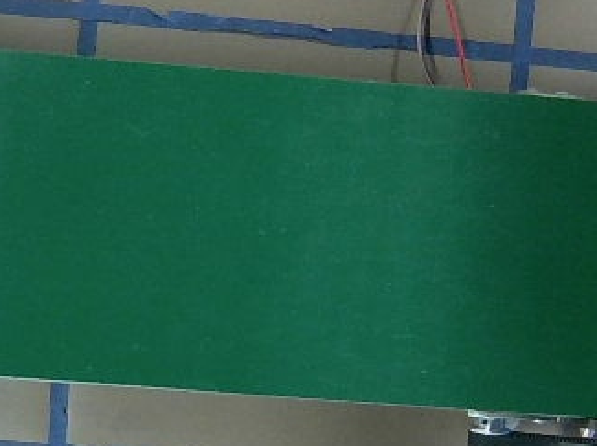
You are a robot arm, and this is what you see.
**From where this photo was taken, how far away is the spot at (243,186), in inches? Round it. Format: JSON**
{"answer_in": 16}

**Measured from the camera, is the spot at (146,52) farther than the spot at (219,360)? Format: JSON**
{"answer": true}

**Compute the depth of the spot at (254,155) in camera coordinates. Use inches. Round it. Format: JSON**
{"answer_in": 16}

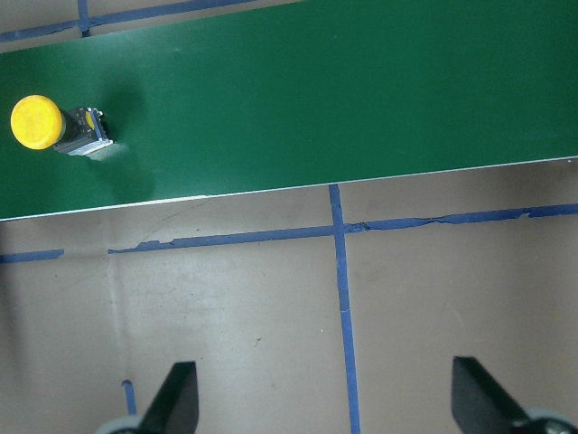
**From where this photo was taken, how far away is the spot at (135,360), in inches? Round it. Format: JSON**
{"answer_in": 18}

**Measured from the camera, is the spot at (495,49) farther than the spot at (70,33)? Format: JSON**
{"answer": false}

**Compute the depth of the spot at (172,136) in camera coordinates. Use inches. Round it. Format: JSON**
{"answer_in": 14}

